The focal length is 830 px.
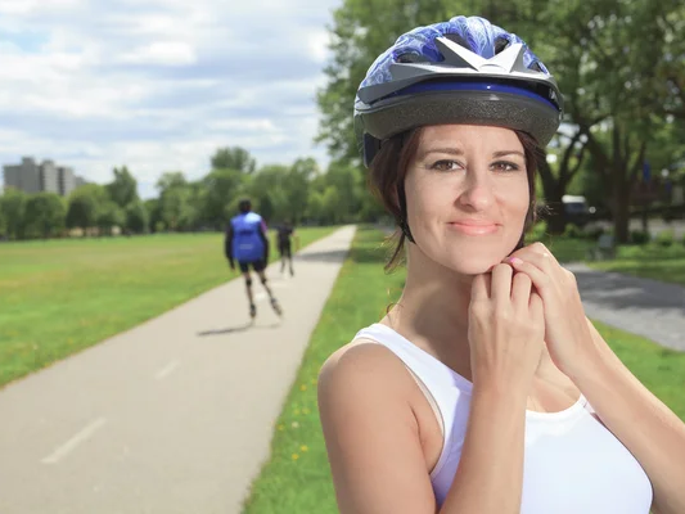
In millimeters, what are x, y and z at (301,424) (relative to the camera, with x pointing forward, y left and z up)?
(7686, 382, -1558)

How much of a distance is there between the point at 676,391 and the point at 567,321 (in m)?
7.52

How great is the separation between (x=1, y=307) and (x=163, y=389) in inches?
530

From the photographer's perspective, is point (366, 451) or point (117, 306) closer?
point (366, 451)

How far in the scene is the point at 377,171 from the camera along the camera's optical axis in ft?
5.93

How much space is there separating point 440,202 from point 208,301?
58.9ft

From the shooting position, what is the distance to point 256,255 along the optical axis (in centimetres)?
1440

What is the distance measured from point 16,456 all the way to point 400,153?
6.33 m

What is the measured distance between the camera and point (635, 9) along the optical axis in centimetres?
2550

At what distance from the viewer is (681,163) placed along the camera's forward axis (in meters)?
58.1

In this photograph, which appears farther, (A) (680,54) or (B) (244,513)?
(A) (680,54)

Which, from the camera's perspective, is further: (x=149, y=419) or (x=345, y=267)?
(x=345, y=267)

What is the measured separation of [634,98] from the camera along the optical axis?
25.6 metres

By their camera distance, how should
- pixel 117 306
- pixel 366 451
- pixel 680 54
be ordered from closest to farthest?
1. pixel 366 451
2. pixel 117 306
3. pixel 680 54

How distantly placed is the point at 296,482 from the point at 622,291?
14.8 m

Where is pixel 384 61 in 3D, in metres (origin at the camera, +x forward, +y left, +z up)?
(1.77, -0.09, 0.42)

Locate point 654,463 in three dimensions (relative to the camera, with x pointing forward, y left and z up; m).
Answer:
(1.75, -0.66, -0.43)

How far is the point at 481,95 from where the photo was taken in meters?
1.64

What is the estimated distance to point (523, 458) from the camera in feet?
5.02

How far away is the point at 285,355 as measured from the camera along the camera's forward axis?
11496 millimetres

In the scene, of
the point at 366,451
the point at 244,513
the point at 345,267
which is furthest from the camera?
the point at 345,267

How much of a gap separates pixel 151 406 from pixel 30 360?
426 cm

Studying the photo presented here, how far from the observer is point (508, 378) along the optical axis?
1.51 metres
